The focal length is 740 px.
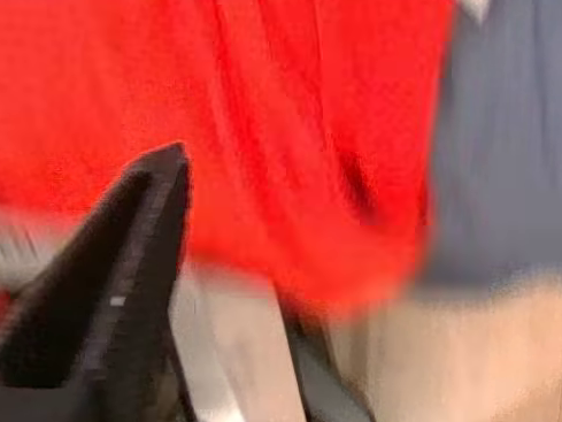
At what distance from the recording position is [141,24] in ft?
0.814

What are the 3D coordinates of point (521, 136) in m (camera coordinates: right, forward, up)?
(0.073, 0.220, 0.023)

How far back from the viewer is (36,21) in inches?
10.09

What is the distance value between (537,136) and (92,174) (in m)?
0.148

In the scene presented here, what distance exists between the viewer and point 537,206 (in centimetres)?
22.2

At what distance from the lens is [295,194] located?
232 mm

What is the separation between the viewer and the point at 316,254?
0.759ft

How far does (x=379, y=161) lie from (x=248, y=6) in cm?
6.7

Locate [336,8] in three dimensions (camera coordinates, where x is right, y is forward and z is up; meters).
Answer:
(0.017, 0.231, 0.064)

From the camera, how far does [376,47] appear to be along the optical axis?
8.89 inches

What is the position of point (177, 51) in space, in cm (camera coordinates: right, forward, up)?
(-3.4, 24.5, 5.2)

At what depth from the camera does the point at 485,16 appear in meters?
0.218

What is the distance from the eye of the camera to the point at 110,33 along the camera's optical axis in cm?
25.1

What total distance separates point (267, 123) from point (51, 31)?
3.25 inches

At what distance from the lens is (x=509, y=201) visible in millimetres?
225
